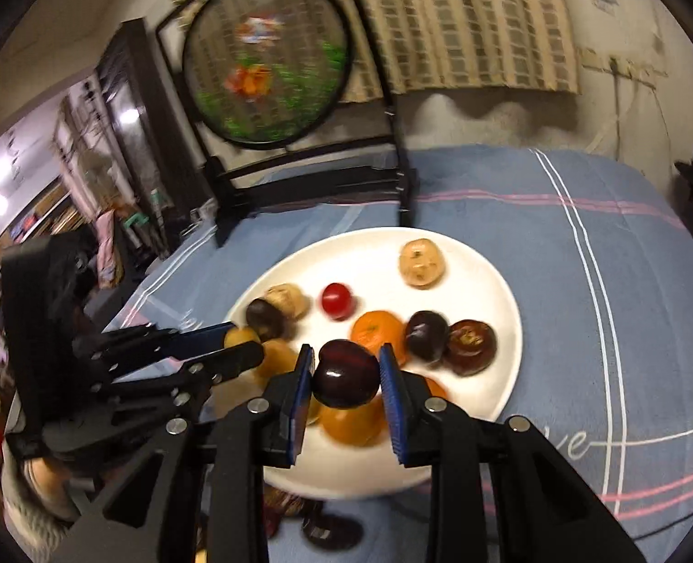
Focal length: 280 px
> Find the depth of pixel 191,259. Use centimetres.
45.5 centimetres or so.
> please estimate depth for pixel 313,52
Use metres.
It's roughly 0.275 metres from the lens.
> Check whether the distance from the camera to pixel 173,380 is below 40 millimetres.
No.
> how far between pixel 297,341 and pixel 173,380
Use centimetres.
Best guess: 14.9 centimetres.
